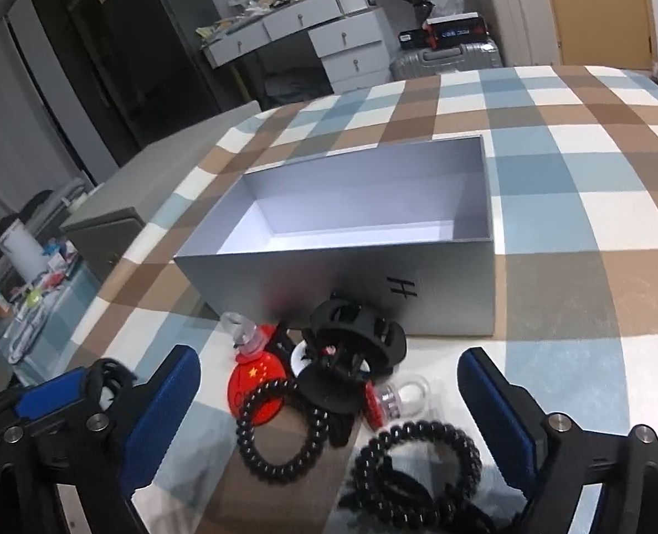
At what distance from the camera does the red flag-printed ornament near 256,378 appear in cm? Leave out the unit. 18.0
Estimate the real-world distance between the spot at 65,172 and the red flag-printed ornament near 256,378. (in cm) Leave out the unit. 350.9
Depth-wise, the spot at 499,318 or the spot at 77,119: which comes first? spot at 499,318
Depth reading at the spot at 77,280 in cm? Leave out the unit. 70.3
